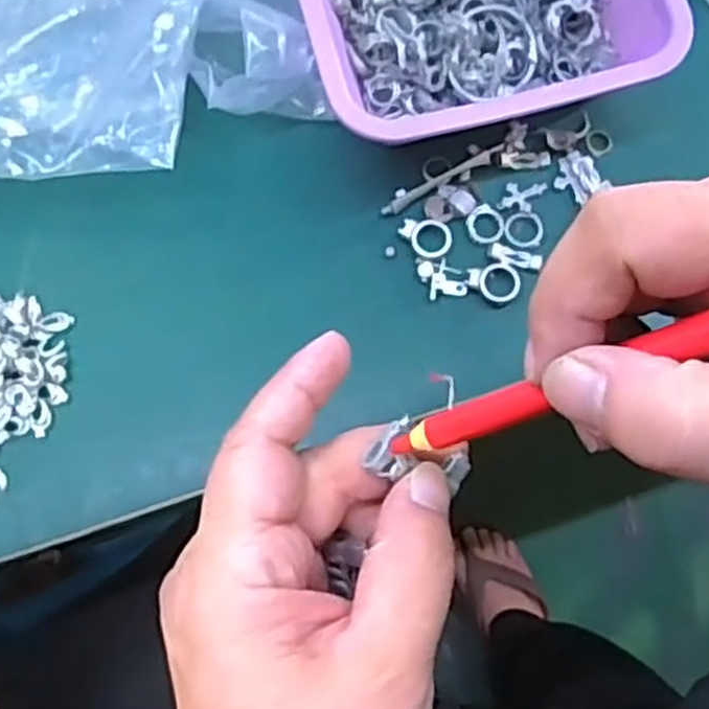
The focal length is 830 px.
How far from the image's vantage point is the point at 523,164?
53.5cm

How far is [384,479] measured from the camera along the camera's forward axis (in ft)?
0.736

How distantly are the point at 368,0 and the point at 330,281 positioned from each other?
18.7 cm

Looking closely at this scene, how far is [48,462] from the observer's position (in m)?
0.510

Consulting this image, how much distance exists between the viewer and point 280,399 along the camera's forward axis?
8.42 inches

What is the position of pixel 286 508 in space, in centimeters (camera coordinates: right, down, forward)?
(-1.6, 3.7, 20.6)

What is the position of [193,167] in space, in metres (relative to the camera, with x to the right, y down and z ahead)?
(-0.105, -0.124, 0.541)

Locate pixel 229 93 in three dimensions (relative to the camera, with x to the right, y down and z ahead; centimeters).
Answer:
(-7.8, -16.6, 51.7)

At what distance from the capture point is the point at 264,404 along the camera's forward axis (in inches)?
8.43

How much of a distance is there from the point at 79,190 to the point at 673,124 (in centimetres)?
40.0

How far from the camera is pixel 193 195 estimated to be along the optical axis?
54.1cm

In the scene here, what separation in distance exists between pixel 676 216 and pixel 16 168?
431 millimetres

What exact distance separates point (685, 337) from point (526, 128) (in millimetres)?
403

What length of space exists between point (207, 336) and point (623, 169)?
296 millimetres

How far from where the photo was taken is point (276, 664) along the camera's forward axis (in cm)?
19.2

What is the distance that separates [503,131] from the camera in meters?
0.539

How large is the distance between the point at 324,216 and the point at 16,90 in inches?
8.04

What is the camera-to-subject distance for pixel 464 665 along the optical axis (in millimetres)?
1127
